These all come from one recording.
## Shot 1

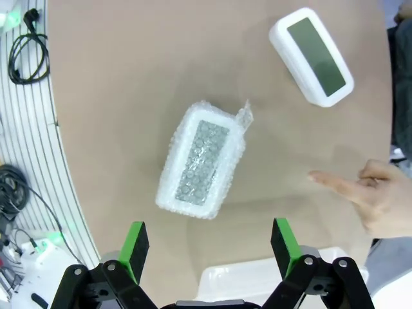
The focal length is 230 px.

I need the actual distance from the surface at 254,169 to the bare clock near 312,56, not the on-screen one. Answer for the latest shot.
19.1 cm
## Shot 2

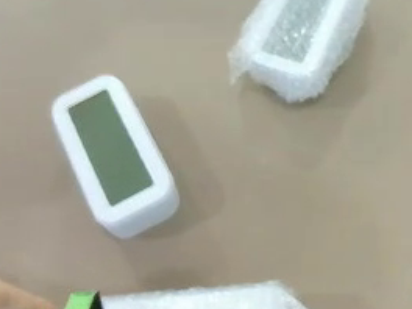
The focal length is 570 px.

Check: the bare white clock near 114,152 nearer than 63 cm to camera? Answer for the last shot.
yes
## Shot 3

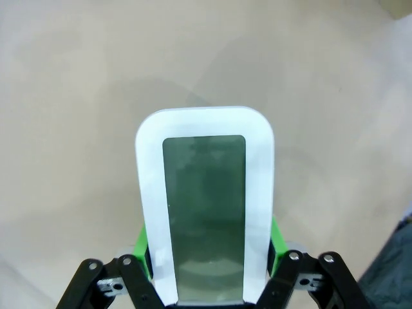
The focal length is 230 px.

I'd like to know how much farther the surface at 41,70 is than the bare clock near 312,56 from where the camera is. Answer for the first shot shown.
16.8 cm
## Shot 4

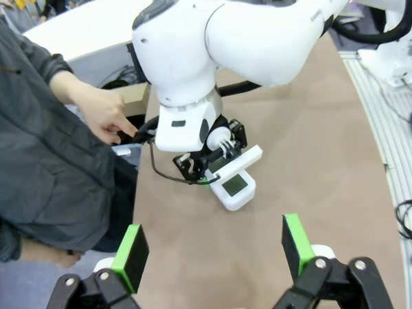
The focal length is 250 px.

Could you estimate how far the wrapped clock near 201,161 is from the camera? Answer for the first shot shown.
29.9 cm
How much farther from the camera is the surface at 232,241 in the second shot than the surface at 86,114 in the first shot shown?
13.4 cm
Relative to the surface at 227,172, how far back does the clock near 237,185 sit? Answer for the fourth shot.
12.7 cm
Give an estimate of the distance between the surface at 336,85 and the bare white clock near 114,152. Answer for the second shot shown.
21.8 cm
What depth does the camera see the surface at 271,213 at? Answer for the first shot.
39.0 cm
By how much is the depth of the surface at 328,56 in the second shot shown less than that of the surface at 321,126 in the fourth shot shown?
9.0 cm
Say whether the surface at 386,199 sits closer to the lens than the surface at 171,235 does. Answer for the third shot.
no
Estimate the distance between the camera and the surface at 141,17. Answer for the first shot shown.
29.7 cm
